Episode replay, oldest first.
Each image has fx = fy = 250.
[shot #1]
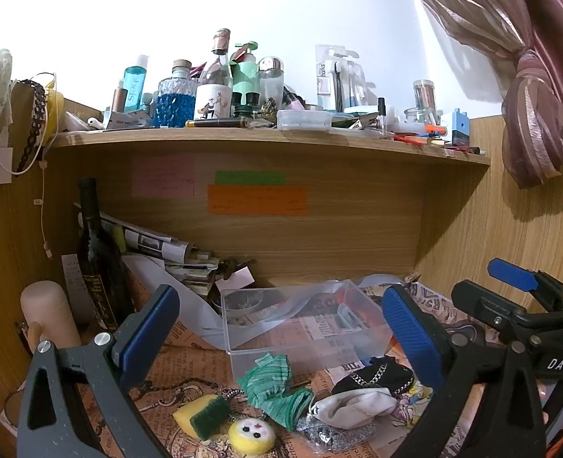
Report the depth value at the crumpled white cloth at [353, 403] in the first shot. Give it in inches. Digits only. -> 8.1
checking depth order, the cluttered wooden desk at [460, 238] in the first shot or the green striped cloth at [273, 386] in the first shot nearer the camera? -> green striped cloth
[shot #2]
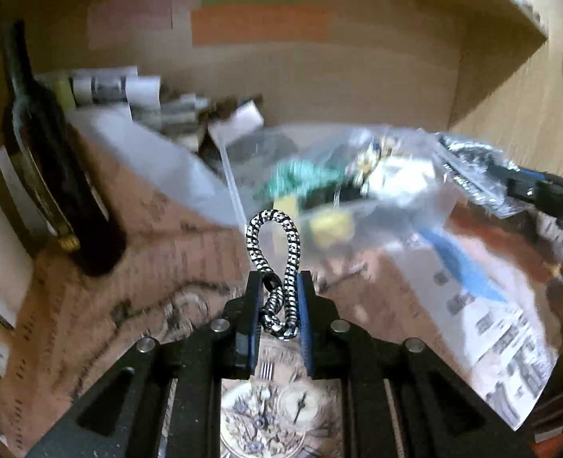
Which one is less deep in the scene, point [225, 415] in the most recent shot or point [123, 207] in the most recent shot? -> point [225, 415] in the most recent shot
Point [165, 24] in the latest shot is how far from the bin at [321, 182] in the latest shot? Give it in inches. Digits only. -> 12.9
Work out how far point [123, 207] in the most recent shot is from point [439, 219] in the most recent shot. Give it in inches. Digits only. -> 14.7
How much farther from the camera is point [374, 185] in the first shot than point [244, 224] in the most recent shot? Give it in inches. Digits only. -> 14.4
